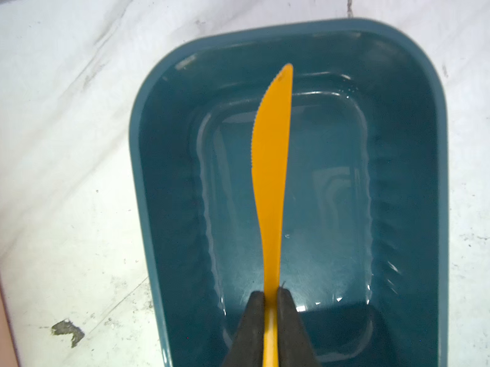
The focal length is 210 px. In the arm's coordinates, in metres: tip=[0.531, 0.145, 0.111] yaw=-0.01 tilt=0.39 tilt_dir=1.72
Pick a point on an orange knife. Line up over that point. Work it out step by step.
Orange knife: at (272, 162)
Going straight down, the gripper lands at: (272, 234)
Offset right in the picture ≈ 0.003 m
Offset up in the picture ≈ 0.058 m
Picture right, in the arm's axes = (cos(yaw), sin(yaw)) = (cos(-0.01), sin(-0.01)) = (1.000, -0.010)
Picture up, in the arm's axes = (-sin(yaw), cos(yaw)) = (0.010, 1.000)
Move = offset right × picture right + offset up × picture up = 0.003 × (1.000, -0.010) + 0.058 × (0.010, 1.000) = (0.004, 0.058) m
New position = tip + move = (0.531, 0.145) + (0.004, 0.058) = (0.535, 0.203) m
Distance to move = √(0.004² + 0.058²) = 0.058 m
Lined up already (within 0.02 m)? 0.058 ≥ 0.02, so no
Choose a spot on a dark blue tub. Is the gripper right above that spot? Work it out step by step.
Dark blue tub: at (410, 162)
Going straight down, the gripper lands at: (272, 234)
Offset right in the picture ≈ 0.085 m
Offset up in the picture ≈ 0.058 m
Picture right, in the arm's axes = (cos(yaw), sin(yaw)) = (cos(-0.01), sin(-0.01)) = (1.000, -0.010)
Picture up, in the arm's axes = (-sin(yaw), cos(yaw)) = (0.010, 1.000)
Move = offset right × picture right + offset up × picture up = 0.085 × (1.000, -0.010) + 0.058 × (0.010, 1.000) = (0.086, 0.057) m
New position = tip + move = (0.531, 0.145) + (0.086, 0.057) = (0.617, 0.202) m
Distance to move = √(0.086² + 0.057²) = 0.103 m
Lined up (within 0.02 m)? 0.103 ≥ 0.02, so no
